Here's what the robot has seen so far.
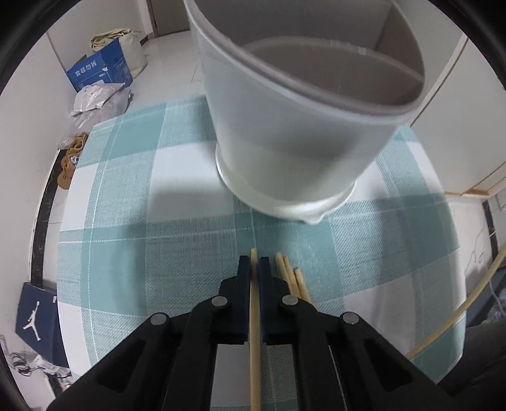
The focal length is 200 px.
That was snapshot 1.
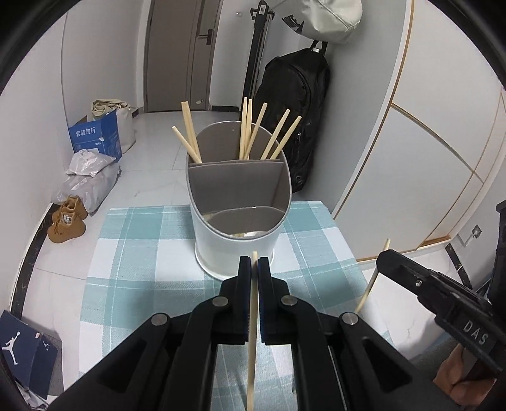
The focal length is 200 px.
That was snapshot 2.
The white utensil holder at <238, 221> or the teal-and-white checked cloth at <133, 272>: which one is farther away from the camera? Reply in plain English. Of the white utensil holder at <238, 221> and the teal-and-white checked cloth at <133, 272>, the camera is farther from the teal-and-white checked cloth.
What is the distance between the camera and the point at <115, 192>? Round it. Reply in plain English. The camera depth at the point at <115, 192> is 92 cm.
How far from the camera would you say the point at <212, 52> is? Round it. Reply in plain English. The point at <212, 52> has a depth from the camera of 163 cm.
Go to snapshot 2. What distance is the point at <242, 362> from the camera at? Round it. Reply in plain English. The distance from the camera to the point at <242, 362> is 18 cm.
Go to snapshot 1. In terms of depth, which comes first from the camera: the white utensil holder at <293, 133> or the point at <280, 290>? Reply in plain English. Looking at the white utensil holder at <293, 133> and the point at <280, 290>, the camera sits closer to the white utensil holder at <293, 133>.
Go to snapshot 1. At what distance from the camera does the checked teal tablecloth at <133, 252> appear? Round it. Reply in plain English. The distance between the lens and the checked teal tablecloth at <133, 252> is 13 cm.
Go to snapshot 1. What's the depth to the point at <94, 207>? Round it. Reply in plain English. The point at <94, 207> has a depth from the camera of 14 cm.
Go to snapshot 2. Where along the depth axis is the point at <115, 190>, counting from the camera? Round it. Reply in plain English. From the look of it, the point at <115, 190> is 93 cm from the camera.
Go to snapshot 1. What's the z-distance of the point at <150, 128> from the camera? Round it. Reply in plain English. The distance between the lens and the point at <150, 128> is 17 cm.
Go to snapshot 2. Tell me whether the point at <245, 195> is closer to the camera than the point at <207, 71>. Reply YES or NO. YES.
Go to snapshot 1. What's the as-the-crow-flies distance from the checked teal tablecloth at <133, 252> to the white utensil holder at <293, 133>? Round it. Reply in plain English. The actual distance between the checked teal tablecloth at <133, 252> and the white utensil holder at <293, 133> is close to 14 cm.
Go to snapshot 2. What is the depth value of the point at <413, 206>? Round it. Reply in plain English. The point at <413, 206> lies at roughly 48 cm from the camera.
